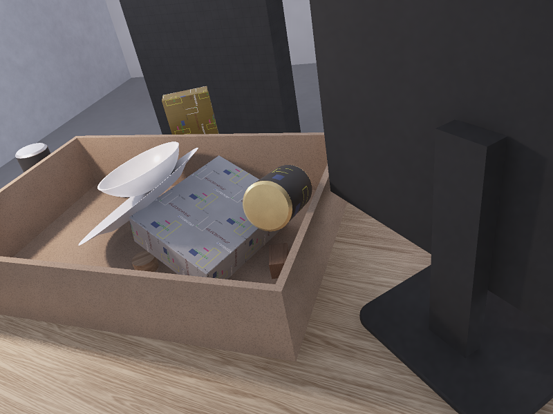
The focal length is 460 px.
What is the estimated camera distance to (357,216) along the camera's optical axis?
80.4 cm

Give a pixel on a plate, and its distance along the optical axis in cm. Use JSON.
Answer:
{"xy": [139, 205], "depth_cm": 70.1}

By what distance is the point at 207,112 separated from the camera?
3.096 feet

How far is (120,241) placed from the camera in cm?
85.1

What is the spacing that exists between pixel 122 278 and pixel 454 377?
41.0cm

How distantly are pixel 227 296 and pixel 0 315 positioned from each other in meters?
0.435

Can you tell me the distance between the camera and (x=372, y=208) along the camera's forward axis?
615 mm

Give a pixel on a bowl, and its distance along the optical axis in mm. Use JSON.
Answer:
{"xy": [139, 168], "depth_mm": 912}

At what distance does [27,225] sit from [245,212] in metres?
0.501

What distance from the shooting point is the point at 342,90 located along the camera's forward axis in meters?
0.567

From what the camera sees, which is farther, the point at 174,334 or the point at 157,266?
the point at 157,266

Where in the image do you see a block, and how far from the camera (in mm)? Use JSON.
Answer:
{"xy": [277, 258], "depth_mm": 694}

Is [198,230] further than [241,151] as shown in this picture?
No

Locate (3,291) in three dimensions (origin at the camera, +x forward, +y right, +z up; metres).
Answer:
(0.689, -0.408, -0.127)

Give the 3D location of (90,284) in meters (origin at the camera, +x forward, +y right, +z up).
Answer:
(0.610, -0.247, -0.103)

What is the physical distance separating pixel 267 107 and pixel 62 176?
1310 millimetres

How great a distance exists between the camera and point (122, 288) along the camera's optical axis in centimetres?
59.2

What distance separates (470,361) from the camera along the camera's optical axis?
52.2cm

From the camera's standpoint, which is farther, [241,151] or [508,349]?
[241,151]

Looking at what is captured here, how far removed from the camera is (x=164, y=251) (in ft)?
2.277

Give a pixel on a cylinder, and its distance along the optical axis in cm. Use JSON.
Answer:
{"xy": [145, 261], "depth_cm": 74.9}
